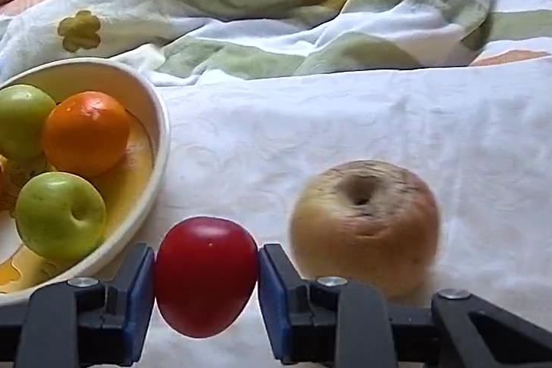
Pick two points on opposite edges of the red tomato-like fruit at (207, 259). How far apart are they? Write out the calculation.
Real span ≈ 3.0 cm
Opposite edges: (207, 217), (207, 338)
Span in pixels = 338 − 217 = 121 px
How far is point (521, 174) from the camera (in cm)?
27.6
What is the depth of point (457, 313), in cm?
8.3
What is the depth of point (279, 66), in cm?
63.5
